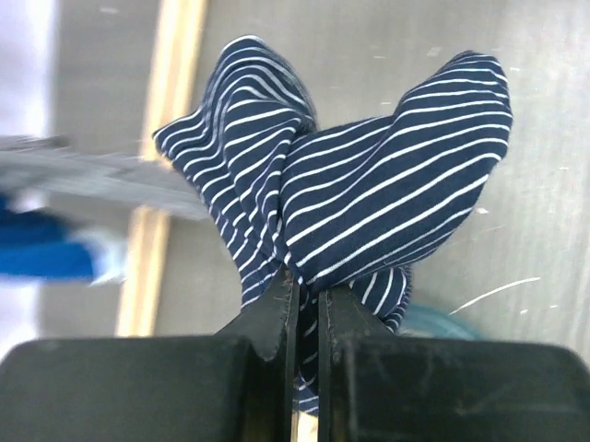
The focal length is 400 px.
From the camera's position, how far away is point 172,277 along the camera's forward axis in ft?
1.647

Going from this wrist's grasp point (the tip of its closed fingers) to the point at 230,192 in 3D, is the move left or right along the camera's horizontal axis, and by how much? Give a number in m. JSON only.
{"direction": "left", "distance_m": 0.028}

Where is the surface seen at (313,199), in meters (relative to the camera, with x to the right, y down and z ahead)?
(0.006, -0.007, 0.121)

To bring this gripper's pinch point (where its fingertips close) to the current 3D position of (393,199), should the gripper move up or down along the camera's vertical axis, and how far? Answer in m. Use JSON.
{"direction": "up", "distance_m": 0.025}

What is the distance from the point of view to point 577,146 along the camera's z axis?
0.312 meters

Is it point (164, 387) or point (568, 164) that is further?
point (568, 164)

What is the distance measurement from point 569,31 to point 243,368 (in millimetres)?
395

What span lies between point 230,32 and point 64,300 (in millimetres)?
448

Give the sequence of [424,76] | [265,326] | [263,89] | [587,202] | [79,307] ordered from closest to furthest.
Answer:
[265,326] < [263,89] < [587,202] < [424,76] < [79,307]

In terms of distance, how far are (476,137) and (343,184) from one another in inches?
1.60

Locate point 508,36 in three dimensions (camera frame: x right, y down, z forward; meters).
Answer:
(0.182, -0.158, 0.331)

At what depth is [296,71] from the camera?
1.376ft

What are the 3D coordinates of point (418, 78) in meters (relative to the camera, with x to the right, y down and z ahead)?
(0.114, -0.132, 0.365)

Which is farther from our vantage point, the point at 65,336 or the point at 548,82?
the point at 65,336

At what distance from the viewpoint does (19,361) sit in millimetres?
34

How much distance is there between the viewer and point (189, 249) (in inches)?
19.24

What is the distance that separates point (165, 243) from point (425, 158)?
1.430ft

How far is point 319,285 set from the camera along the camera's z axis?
4.38 inches

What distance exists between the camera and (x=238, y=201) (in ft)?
0.476

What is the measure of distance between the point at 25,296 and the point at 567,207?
718mm

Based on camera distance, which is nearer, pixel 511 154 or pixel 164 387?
pixel 164 387

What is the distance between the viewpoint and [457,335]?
0.289 metres

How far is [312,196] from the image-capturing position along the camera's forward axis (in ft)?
0.399

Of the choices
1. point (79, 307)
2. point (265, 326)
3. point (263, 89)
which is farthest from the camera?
point (79, 307)

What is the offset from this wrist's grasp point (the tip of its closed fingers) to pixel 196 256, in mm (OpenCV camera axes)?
(-122, 24, 335)

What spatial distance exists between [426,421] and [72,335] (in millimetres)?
671

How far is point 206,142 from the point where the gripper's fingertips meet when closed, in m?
0.067
